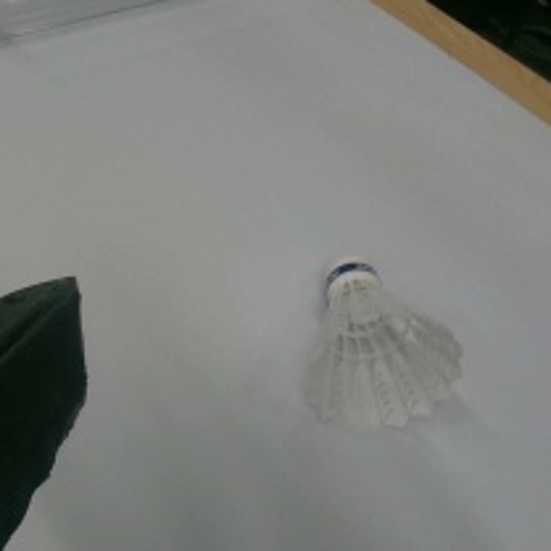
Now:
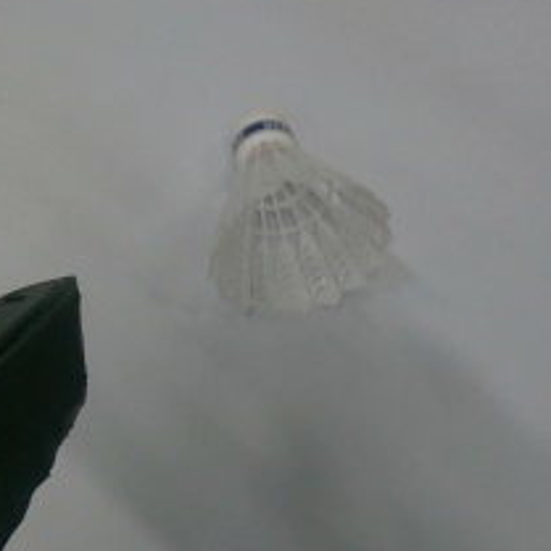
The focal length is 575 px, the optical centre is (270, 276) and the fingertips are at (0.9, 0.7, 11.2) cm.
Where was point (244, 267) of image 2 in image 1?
[327, 382]
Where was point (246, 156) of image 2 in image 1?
[337, 291]
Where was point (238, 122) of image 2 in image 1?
[332, 263]
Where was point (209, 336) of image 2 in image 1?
[291, 439]
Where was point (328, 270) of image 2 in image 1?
[397, 395]
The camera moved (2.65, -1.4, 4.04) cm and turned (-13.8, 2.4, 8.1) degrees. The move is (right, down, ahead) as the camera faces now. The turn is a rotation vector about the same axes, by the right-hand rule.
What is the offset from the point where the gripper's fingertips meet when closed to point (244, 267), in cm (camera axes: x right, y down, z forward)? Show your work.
Match in image 1: (327, 382)
Lens distortion: small
Corrected for the turn = (327, 382) rotated by (13.8, -2.4, -8.1) degrees = (307, 235)
Disparity in x = 307 - 244 = 63 px
Pixels from centre = 307 - 270 = 37 px
Depth = (focal length * move right - pixels from centre * move ahead) / disparity = (575 * 2.65 - 37 * 4.04) / 63 = (1523.75 - 149.48) / 63 = 1374.27 / 63 = 21.8 cm
Right of the camera = (x - centre x) * depth / focal length = (244 - 270) * 21.8 / 575 = -1.0 cm
Down from the camera = (y - centre y) * depth / focal length = (267 - 276) * 21.8 / 575 = -0.3 cm
From the fingertips = (right, down, depth) - fingertips = (-1.0, -0.3, 21.8) - (0.9, 0.7, 11.2) = (-1.9, -1.0, 10.6) cm
Between the fingers? no
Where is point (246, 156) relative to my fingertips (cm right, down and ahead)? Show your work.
Match in image 1: (337, 291)
Lens distortion: small
Corrected for the turn = (337, 291) rotated by (13.8, -2.4, -8.1) degrees = (306, 143)
Disparity in x = 306 - 246 = 60 px
Pixels from centre = 306 - 270 = 36 px
Depth = (focal length * move right - pixels from centre * move ahead) / disparity = (575 * 2.65 - 36 * 4.04) / 60 = (1523.75 - 145.44) / 60 = 1378.31 / 60 = 23.0 cm
Right of the camera = (x - centre x) * depth / focal length = (246 - 270) * 23.0 / 575 = -1.0 cm
Down from the camera = (y - centre y) * depth / focal length = (156 - 276) * 23.0 / 575 = -4.8 cm
From the fingertips = (right, down, depth) - fingertips = (-1.0, -4.8, 23.0) - (0.9, 0.7, 11.2) = (-1.9, -5.5, 11.8) cm
Between the fingers? no
